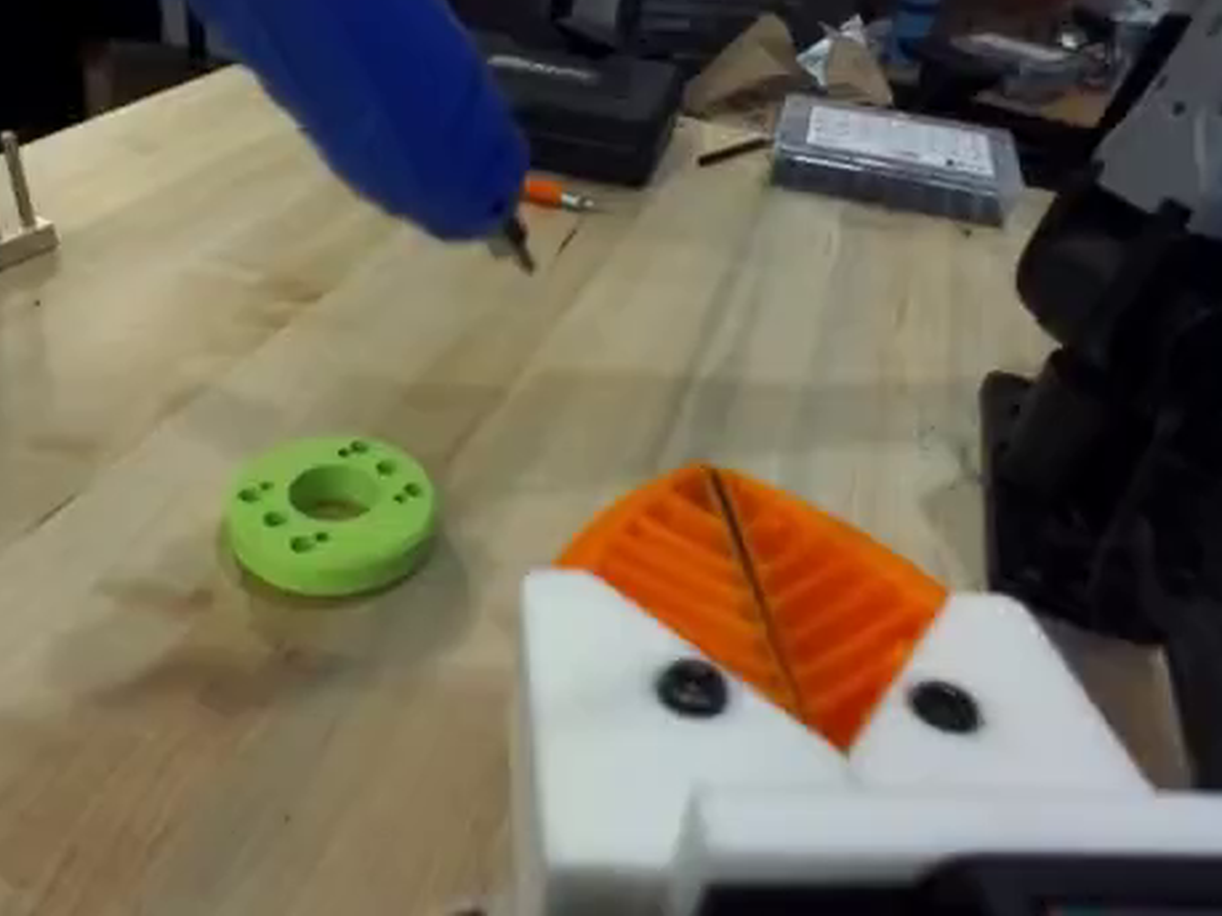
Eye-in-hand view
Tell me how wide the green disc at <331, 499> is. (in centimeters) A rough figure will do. Something like 8 cm.
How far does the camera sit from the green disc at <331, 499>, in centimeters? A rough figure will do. About 43 cm from the camera.
